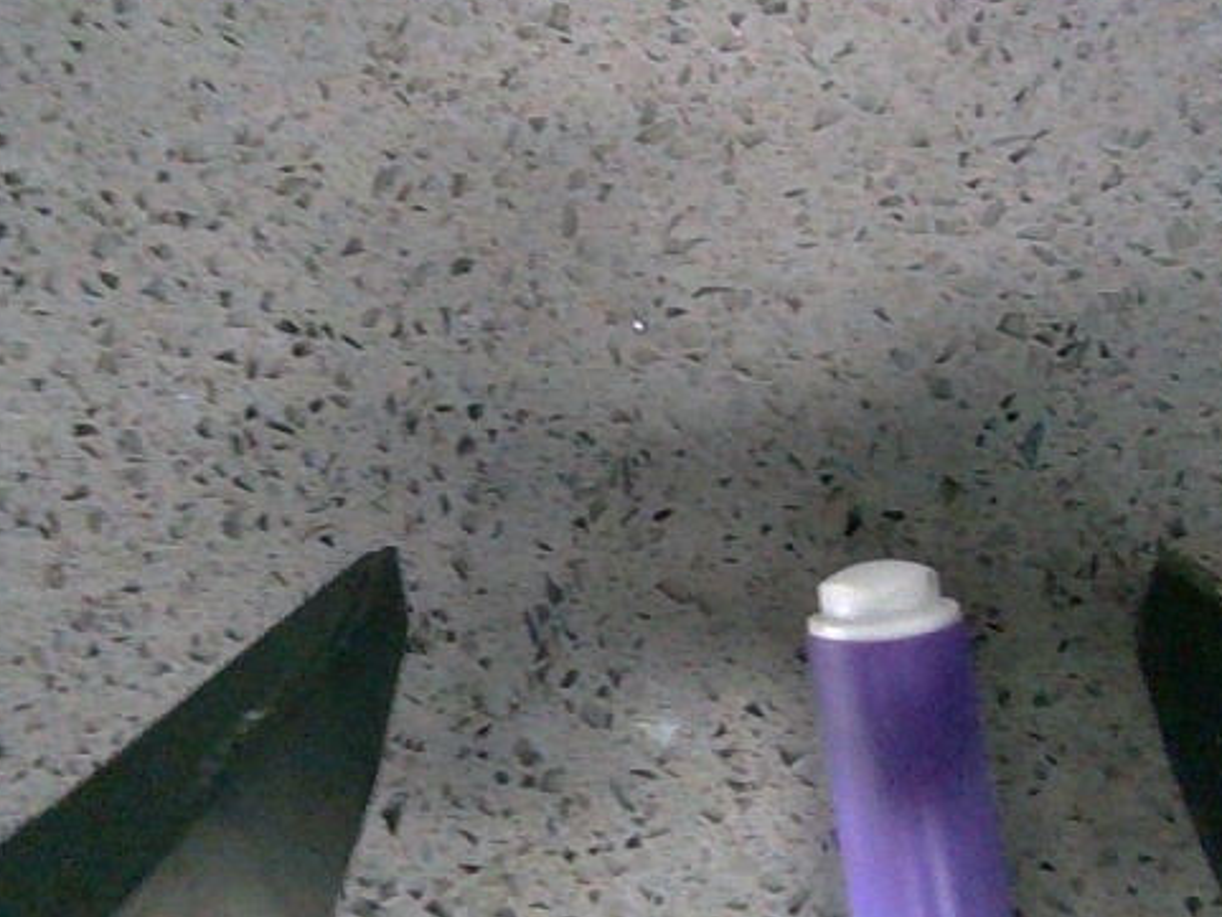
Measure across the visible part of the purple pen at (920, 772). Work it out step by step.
Physical span ~ 1.5 cm
Endpoints: (832, 788), (985, 762)
Span in pixels = sqrt((985 - 832)**2 + (788 - 762)**2) = 155 px
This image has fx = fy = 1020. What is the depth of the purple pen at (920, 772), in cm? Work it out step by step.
Distance = focal length * physical span / span in pixels = 1020 * 1.5 / 155 = 9.9 cm
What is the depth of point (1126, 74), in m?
0.114
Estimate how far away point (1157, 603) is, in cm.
10.0
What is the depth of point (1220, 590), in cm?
9.4
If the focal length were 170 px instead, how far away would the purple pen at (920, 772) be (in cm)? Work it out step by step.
Distance = focal length * physical span / span in pixels = 170 * 1.5 / 155 = 1.6 cm
